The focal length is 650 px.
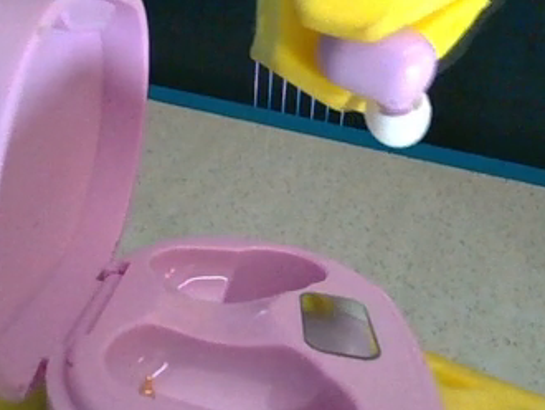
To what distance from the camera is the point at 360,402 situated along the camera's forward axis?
2.65 inches

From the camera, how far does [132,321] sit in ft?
0.237

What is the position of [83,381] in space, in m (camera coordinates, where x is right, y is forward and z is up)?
(-0.018, 0.063, -0.017)

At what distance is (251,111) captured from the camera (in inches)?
30.51

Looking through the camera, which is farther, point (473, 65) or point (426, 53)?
point (473, 65)

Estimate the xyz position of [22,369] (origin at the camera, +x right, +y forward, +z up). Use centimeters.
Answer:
(-2.7, 7.0, -1.8)

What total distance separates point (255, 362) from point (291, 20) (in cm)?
6.8

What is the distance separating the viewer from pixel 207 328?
0.243 feet

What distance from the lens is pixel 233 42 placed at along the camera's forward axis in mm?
754

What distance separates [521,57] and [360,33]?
1.918 ft

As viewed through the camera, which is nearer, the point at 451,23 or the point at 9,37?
the point at 9,37

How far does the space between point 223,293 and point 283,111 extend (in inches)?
27.17

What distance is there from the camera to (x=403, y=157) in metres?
0.674

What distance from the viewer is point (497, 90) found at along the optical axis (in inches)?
25.92

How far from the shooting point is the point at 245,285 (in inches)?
3.71

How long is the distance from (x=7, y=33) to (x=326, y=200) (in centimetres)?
54.6

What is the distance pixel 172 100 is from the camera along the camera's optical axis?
804 millimetres

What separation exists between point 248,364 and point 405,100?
6.1cm

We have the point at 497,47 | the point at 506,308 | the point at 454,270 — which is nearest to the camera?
the point at 506,308

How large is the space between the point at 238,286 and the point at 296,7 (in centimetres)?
4.9

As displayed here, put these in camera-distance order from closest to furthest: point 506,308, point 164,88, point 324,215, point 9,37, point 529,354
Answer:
point 9,37
point 529,354
point 506,308
point 324,215
point 164,88

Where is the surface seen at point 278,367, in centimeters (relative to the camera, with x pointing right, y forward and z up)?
(0.1, 7.2, -1.8)

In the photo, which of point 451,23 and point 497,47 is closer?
point 451,23
